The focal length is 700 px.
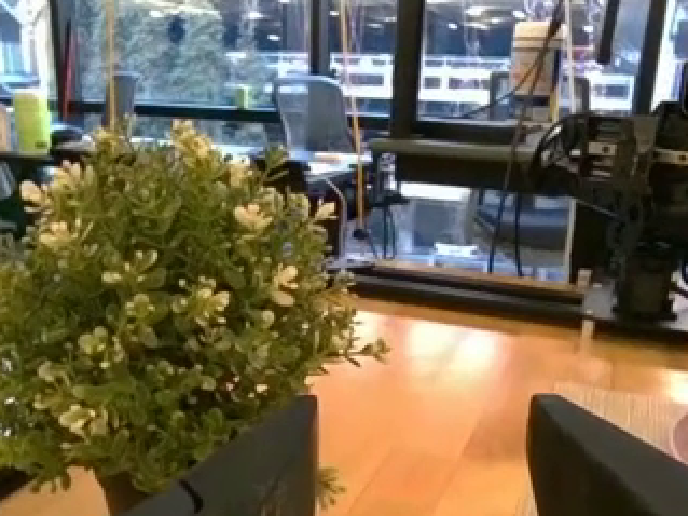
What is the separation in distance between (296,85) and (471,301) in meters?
2.970

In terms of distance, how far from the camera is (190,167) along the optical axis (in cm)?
30.8

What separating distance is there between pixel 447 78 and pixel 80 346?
3.629ft

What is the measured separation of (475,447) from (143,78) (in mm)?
3986

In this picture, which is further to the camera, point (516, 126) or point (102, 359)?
point (516, 126)

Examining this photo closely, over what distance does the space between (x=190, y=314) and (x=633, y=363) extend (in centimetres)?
53.3

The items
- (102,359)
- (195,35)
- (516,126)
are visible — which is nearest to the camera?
(102,359)

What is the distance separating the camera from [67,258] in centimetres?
27.7

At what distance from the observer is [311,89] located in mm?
3569

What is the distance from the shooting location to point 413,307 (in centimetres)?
83.5

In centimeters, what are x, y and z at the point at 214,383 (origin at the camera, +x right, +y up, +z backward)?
(-5.2, -5.1, -28.2)

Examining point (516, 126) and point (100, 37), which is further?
point (100, 37)

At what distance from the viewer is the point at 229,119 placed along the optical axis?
3965mm

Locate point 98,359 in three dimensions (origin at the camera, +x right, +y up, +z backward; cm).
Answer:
(-9.6, -4.0, -27.4)

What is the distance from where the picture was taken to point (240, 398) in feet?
0.957

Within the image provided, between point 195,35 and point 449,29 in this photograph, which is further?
point 195,35

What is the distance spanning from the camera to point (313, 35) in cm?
367.6

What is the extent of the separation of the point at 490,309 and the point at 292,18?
3230mm

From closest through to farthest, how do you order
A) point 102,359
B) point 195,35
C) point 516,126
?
point 102,359 → point 516,126 → point 195,35

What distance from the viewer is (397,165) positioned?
1.203 metres

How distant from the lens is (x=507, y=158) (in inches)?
43.46

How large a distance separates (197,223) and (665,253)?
0.568 meters

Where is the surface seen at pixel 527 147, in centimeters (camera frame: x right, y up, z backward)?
(29.0, 17.3, -110.9)
